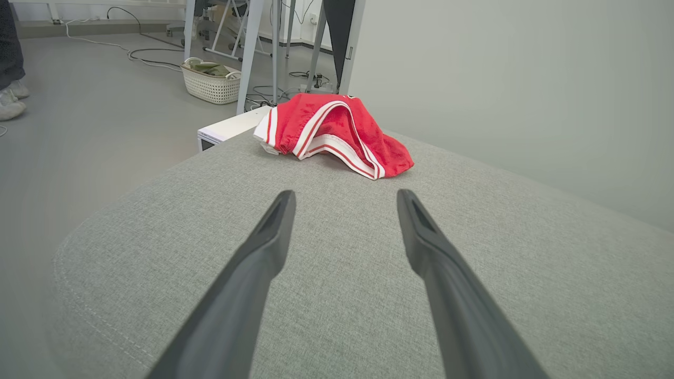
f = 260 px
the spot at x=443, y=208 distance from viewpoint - 0.318 m.
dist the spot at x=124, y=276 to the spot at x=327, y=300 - 0.173 m.
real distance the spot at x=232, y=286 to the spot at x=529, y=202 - 0.426 m.
